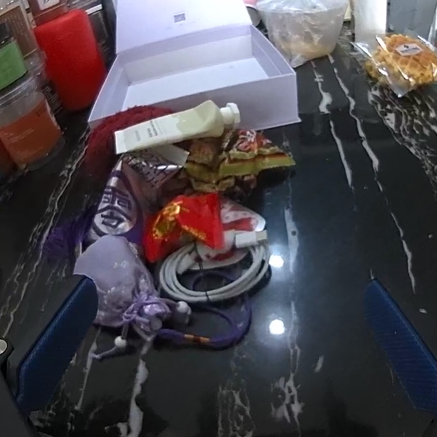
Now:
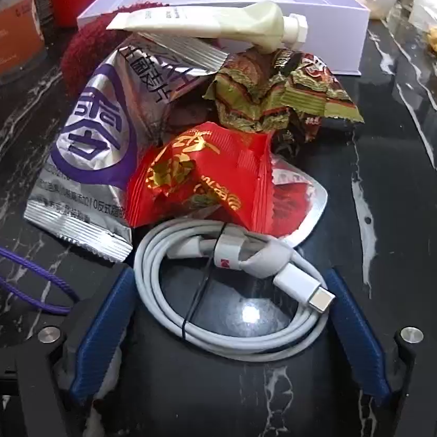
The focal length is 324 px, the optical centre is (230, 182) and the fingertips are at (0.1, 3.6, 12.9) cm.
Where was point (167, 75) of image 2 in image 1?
[154, 172]
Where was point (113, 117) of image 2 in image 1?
[125, 202]
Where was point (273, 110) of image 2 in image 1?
[222, 177]
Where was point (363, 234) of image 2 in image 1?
[290, 242]
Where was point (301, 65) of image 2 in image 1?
[237, 143]
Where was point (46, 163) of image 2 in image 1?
[90, 232]
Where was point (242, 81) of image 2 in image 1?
[202, 161]
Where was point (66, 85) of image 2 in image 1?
[90, 173]
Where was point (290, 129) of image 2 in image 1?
[237, 185]
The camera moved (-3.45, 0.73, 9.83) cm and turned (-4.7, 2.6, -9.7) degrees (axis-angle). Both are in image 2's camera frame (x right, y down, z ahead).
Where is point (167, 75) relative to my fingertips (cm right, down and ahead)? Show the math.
Match in image 1: (154, 172)
Lens distortion: too large to triangulate
Depth by eye ≈ 14.0 cm
Right of the camera ≈ -2.9 cm
Down from the camera ≈ -4.8 cm
From the fingertips = (right, down, depth) − fingertips = (-2.9, -4.8, 14.0) − (0.1, 3.6, 12.9) = (-3.0, -8.4, 1.1) cm
Between the fingers? no
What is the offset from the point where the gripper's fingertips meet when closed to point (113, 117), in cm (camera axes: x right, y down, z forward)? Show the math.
Match in image 1: (125, 202)
Lens distortion: too large to triangulate
Depth by eye ≈ 13.6 cm
Right of the camera ≈ -5.3 cm
Down from the camera ≈ -2.9 cm
From the fingertips = (right, down, depth) − fingertips = (-5.3, -2.9, 13.6) − (0.1, 3.6, 12.9) = (-5.4, -6.5, 0.7) cm
Between the fingers? no
